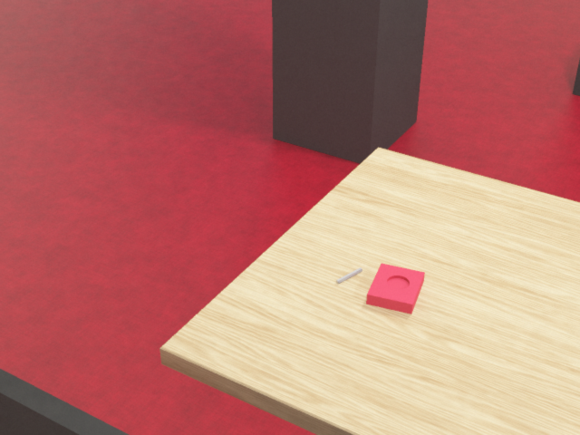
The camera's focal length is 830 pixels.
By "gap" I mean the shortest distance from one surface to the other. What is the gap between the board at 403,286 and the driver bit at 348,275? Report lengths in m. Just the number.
0.023
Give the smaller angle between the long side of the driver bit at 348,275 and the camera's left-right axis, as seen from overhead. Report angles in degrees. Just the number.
40
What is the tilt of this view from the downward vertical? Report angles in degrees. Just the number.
57
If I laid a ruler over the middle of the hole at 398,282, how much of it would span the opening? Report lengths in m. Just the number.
0.031
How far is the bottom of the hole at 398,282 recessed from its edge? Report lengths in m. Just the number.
0.005
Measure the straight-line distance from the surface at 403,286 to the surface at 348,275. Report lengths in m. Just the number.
0.079
